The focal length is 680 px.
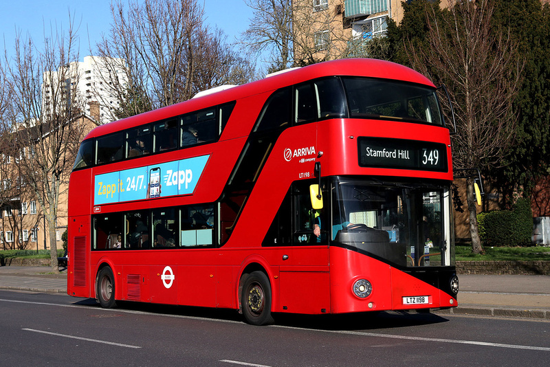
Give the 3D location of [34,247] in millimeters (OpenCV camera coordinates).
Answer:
(-24114, 6364, 67812)

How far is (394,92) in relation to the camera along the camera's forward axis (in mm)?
11523

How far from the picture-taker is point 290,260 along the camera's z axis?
452 inches

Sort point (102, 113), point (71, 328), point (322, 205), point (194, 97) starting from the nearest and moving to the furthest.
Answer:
point (322, 205), point (71, 328), point (194, 97), point (102, 113)

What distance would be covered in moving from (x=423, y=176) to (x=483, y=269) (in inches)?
482

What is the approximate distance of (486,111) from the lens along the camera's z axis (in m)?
26.5

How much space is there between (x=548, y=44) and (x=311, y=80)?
23.9 meters

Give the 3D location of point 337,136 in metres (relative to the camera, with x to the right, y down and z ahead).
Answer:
(0.98, -0.74, 10.71)

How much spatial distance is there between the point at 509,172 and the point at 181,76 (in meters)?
16.2

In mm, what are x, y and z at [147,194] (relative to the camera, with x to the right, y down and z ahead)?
(-2933, 245, 15586)

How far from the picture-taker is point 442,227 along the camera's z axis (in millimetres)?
11547

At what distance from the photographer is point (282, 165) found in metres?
11.8

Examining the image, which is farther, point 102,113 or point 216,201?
point 102,113

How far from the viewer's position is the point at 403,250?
36.0ft

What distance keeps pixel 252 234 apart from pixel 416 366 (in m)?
5.39

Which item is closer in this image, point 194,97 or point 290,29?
point 194,97

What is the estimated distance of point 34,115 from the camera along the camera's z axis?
112 ft

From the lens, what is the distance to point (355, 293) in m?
10.4

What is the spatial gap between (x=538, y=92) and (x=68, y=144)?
24971mm

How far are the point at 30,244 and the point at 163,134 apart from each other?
58.0m

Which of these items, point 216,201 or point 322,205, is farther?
point 216,201

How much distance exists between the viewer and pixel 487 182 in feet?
111

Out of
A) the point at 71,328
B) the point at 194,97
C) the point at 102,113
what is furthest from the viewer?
the point at 102,113
